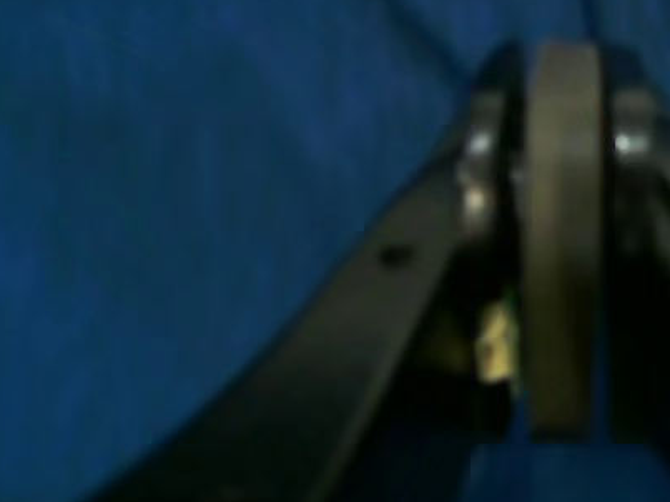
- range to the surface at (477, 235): 3.6 inches
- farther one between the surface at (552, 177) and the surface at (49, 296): The surface at (49, 296)
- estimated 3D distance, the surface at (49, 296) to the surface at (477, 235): 4.2 inches
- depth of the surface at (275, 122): 6.1 inches
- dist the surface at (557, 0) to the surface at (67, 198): 3.6 inches
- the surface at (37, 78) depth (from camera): 6.6 inches
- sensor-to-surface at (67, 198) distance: 6.8 inches
